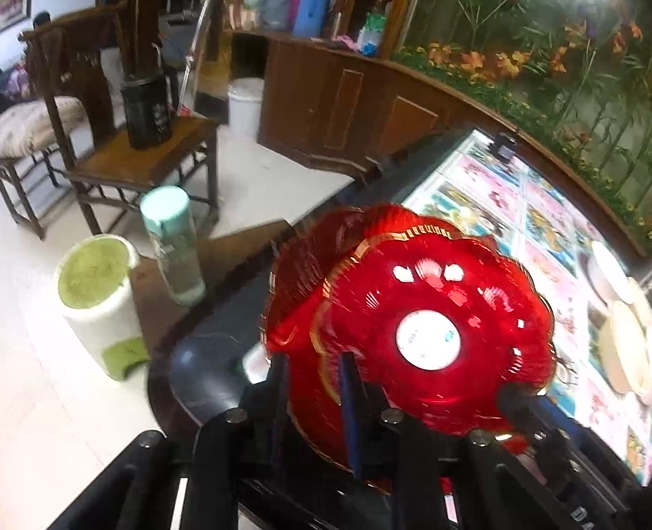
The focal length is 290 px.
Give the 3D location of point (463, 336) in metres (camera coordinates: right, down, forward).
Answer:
(0.097, 0.048, 0.183)

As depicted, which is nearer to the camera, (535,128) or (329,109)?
(535,128)

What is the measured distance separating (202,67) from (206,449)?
231.2 cm

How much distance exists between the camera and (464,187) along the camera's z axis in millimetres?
390

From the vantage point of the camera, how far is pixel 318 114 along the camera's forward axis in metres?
1.400

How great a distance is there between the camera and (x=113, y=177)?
62.0cm

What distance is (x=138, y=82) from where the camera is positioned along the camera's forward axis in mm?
576

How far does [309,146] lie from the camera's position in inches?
60.66

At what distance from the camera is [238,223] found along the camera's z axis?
1258mm

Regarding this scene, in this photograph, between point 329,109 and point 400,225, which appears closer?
point 400,225

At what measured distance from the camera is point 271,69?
1344mm

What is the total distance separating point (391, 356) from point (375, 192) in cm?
19.7

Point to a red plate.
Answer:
[431, 338]

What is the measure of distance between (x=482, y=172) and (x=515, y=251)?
0.660ft

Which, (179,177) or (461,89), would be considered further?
(461,89)

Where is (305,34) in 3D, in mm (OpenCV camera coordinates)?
(-91, -1236, 1200)

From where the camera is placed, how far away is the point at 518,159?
61.2cm

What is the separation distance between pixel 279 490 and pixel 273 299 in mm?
105
